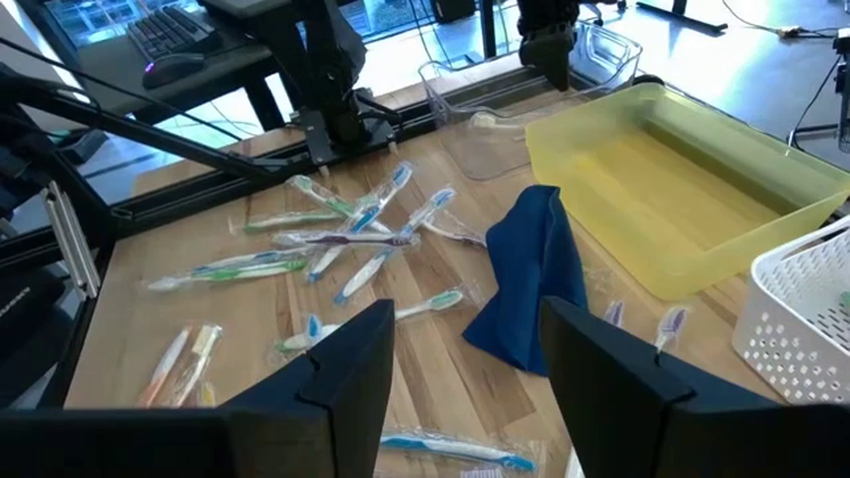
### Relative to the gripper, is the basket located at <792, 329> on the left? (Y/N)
N

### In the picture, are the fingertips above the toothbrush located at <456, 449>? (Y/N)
Y.

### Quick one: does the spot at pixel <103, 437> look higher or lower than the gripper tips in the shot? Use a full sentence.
In the shot, the spot at pixel <103, 437> appears lower than the gripper tips.

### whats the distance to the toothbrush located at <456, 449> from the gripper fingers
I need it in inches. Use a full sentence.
From the fingertips, the distance to the toothbrush located at <456, 449> comes to 9.7 in.

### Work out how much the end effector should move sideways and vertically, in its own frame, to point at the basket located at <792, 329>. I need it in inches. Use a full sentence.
The in-plane displacement from the gripper axis to the basket located at <792, 329> amounts to 8.5 in right and 3.6 in down.

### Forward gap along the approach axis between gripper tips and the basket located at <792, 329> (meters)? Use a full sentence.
For the fingertips to be even with the basket located at <792, 329>, the arm must advance 0.136 m.

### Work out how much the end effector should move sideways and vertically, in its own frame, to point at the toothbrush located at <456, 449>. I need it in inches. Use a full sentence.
The alignment correction needed for the toothbrush located at <456, 449> in gripper coordinates is 0.2 in right and 7.8 in down.

